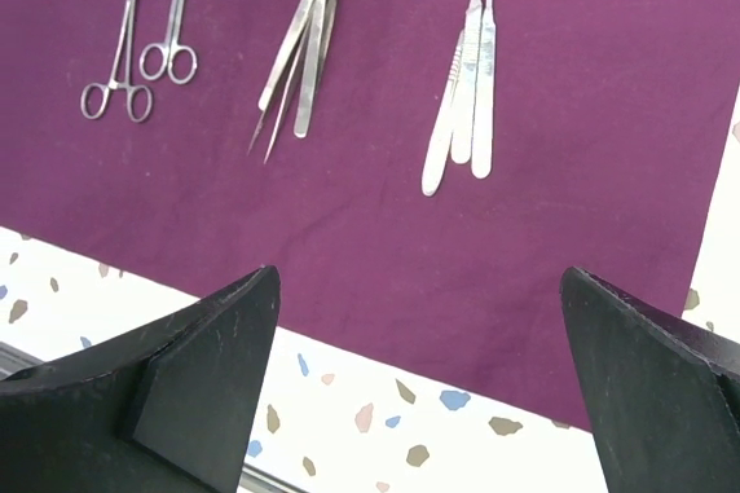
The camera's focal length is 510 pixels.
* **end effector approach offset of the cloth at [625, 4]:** 19.0 centimeters
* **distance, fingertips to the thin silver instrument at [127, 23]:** 37.7 centimeters
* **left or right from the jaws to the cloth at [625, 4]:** Right
